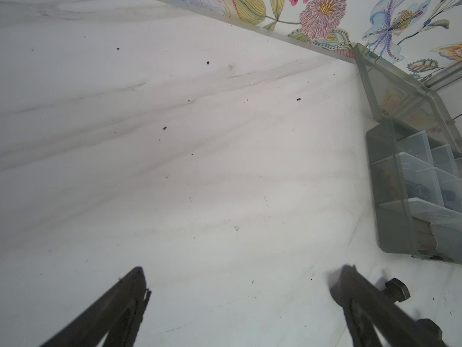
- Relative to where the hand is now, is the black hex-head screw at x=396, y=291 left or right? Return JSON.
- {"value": "right"}
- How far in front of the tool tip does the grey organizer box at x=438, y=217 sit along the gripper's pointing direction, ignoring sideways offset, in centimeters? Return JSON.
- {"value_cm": 18.2}
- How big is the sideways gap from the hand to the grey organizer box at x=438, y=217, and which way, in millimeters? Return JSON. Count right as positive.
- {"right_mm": 310}
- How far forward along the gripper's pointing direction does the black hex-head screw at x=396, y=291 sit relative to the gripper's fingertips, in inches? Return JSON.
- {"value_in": 3.7}
